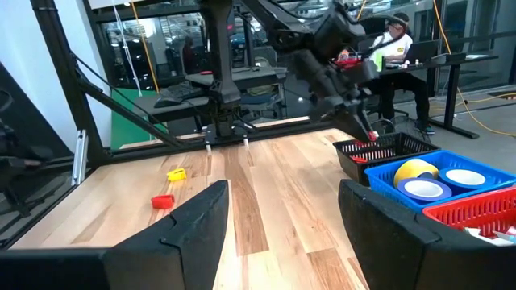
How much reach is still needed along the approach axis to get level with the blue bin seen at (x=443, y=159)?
28.8 cm ahead.
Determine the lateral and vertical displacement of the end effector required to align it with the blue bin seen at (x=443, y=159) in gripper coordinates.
To line the gripper up with the blue bin seen at (x=443, y=159) in its own frame, it should move 28.1 cm right and 11.1 cm down.
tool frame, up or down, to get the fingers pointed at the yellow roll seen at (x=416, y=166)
In the tool frame, pointing straight at the yellow roll seen at (x=416, y=166) requires the gripper to move down.
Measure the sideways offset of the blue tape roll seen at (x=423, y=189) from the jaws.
Roughly 20.0 cm right for the blue tape roll seen at (x=423, y=189).
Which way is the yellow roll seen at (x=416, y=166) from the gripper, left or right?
Right, judging by the image.
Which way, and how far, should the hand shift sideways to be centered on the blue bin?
28.1 cm right.
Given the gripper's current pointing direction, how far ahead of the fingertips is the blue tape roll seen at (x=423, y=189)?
Still 20.2 cm.
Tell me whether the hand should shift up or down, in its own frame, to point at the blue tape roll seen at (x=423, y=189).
For pointing at the blue tape roll seen at (x=423, y=189), the required vertical shift in the gripper frame is down.
